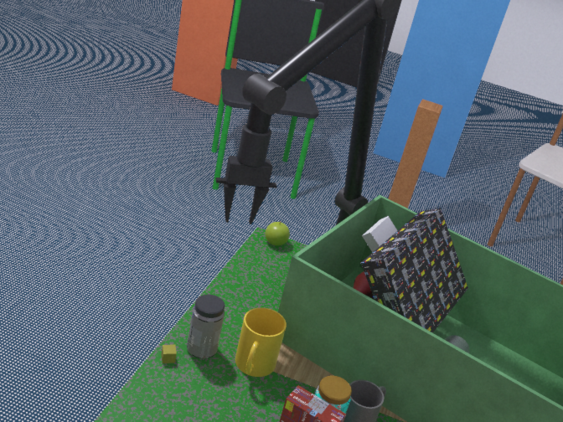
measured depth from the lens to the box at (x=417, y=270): 1.42 m
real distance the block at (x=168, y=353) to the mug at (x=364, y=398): 0.40 m
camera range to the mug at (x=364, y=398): 1.31 m
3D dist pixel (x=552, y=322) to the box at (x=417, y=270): 0.36 m
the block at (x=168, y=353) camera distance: 1.34 m
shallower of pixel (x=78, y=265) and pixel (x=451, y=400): pixel (x=451, y=400)
